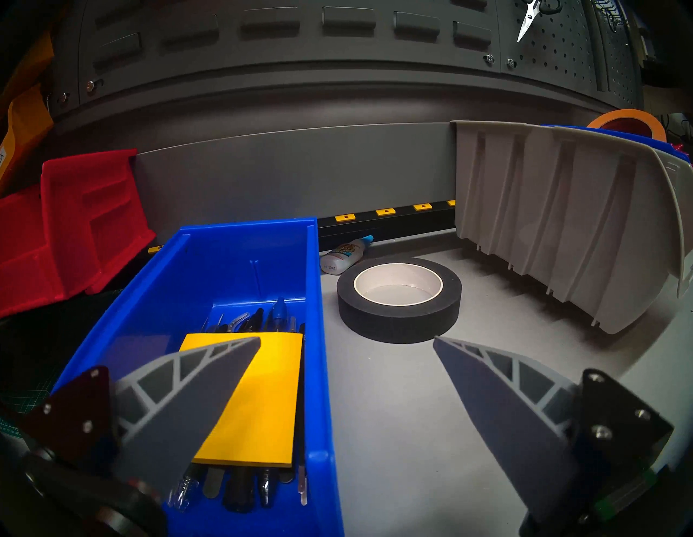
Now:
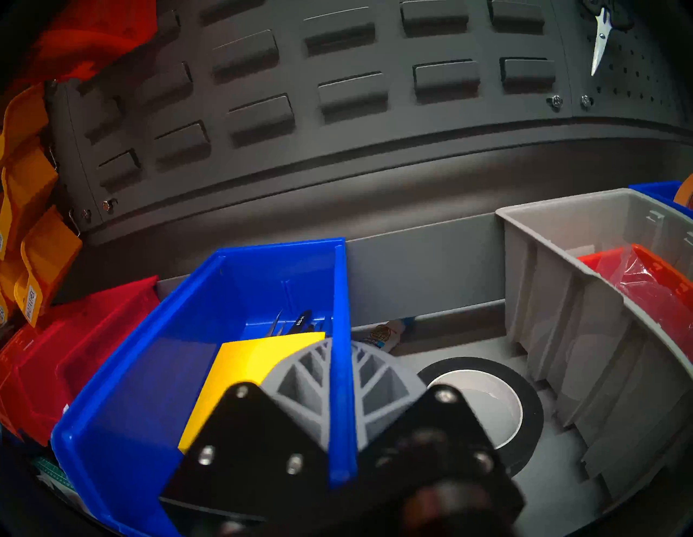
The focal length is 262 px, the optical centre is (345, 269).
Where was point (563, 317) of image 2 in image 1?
[508, 178]
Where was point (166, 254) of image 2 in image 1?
[137, 143]
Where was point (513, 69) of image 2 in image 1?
[462, 29]
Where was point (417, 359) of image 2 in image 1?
[380, 266]
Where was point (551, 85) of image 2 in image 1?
[487, 47]
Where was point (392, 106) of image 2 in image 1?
[376, 34]
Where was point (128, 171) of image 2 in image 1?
[128, 51]
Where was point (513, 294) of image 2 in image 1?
[463, 189]
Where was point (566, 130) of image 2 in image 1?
[495, 81]
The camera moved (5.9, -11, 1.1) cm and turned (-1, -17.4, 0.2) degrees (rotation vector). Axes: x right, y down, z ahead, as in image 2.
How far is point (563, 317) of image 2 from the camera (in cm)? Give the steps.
Match in image 1: (508, 178)
Lens distortion: too large to triangulate
Depth by eye ≈ 14.4 cm
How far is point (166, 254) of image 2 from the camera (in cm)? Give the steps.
Match in image 1: (137, 143)
Lens distortion: too large to triangulate
Depth by eye ≈ 25.5 cm
